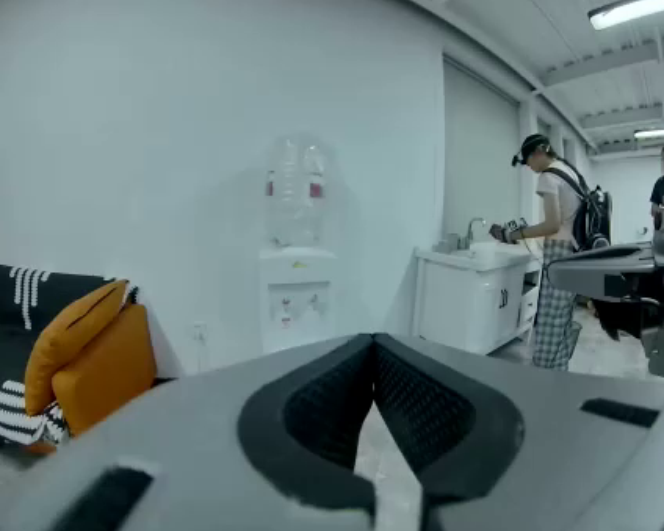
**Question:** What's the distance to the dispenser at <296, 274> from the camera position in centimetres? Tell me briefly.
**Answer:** Close to 91.8 cm.

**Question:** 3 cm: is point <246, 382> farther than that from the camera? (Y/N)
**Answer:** Y.

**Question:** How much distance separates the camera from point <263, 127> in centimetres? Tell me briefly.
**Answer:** Around 109.4 cm.

